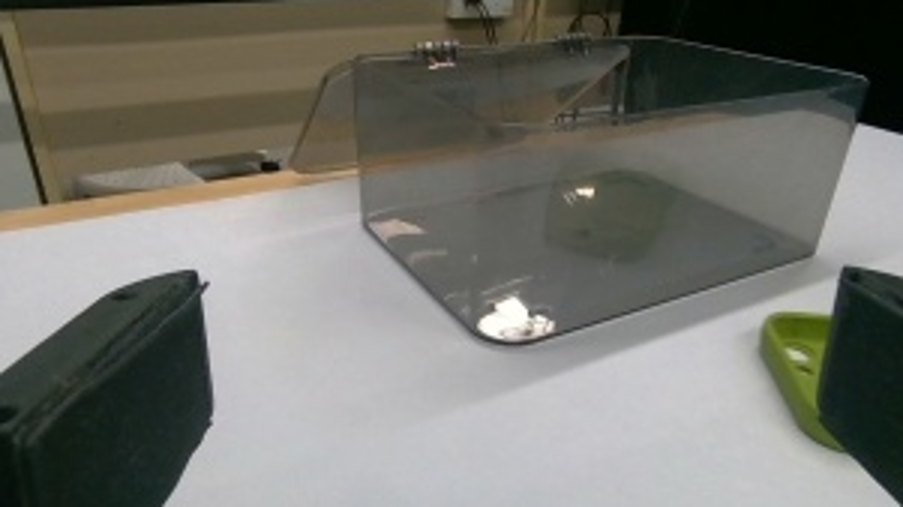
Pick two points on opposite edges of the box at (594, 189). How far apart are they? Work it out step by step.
Real size ~ 25.4 cm
Endpoints: (360, 195), (834, 183)
Size in the image = sqrt((834 - 360)**2 + (195 - 183)**2) = 474 px
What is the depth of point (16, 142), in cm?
123.3
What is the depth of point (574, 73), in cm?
44.2
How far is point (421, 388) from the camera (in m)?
0.258
